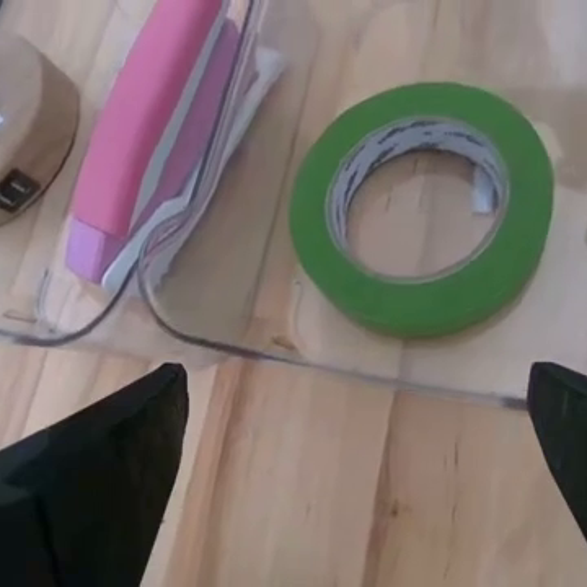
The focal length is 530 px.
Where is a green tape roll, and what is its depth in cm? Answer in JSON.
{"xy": [423, 116], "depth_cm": 24.7}
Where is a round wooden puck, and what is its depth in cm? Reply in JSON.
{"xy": [4, 149], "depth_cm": 33.4}
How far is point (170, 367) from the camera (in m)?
0.102
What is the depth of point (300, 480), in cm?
23.5
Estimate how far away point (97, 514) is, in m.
0.070
